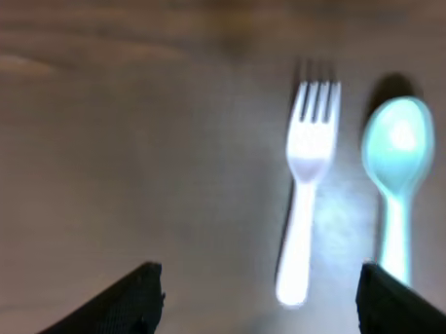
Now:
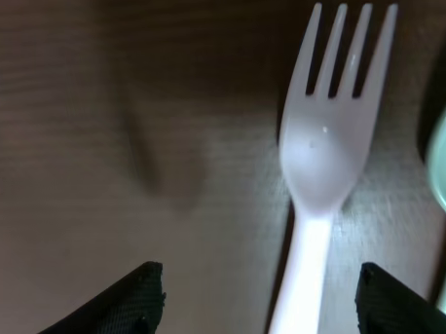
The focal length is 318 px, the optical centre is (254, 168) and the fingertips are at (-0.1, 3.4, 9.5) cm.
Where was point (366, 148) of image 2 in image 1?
[333, 148]
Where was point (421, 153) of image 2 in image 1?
[359, 149]
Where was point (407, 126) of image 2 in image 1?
[352, 134]
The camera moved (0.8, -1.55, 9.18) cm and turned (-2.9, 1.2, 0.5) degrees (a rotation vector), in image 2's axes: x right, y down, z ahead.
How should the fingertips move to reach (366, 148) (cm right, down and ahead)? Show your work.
In image 1: (333, 148)
Lens distortion: small
Corrected for the turn = (333, 148) rotated by (2.9, -1.2, -0.5) degrees = (326, 131)
Shift in x = 326 - 366 = -40 px
Pixels from centre = 326 - 254 = 72 px
Depth = (focal length · move right - pixels from centre · move ahead) / shift = (318 · 0.8 - 72 · 9.18) / (-40) = (254.4 - 660.96) / (-40) = -406.56 / (-40) = 10.2 cm
Right of the camera = (x - centre x) · depth / focal length = (366 - 254) · 10.2 / 318 = 3.6 cm
Down from the camera = (y - centre y) · depth / focal length = (148 - 168) · 10.2 / 318 = -0.6 cm
From the fingertips = (right, down, depth) - fingertips = (3.6, -0.6, 10.2) - (-0.1, 3.4, 9.5) = (3.7, -4.0, 0.7) cm
If I closed now, would that point be between the fingertips? no
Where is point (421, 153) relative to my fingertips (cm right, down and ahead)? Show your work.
In image 1: (359, 149)
Lens distortion: small
Corrected for the turn = (359, 149) rotated by (2.9, -1.2, -0.5) degrees = (352, 132)
Shift in x = 352 - 421 = -69 px
Pixels from centre = 352 - 254 = 98 px
Depth = (focal length · move right - pixels from centre · move ahead) / shift = (318 · 0.8 - 98 · 9.18) / (-69) = (254.4 - 899.64) / (-69) = -645.24 / (-69) = 9.4 cm
Right of the camera = (x - centre x) · depth / focal length = (421 - 254) · 9.4 / 318 = 4.9 cm
Down from the camera = (y - centre y) · depth / focal length = (153 - 168) · 9.4 / 318 = -0.4 cm
From the fingertips = (right, down, depth) - fingertips = (4.9, -0.4, 9.4) - (-0.1, 3.4, 9.5) = (5.0, -3.8, -0.1) cm
If I closed now, would that point be between the fingertips? no
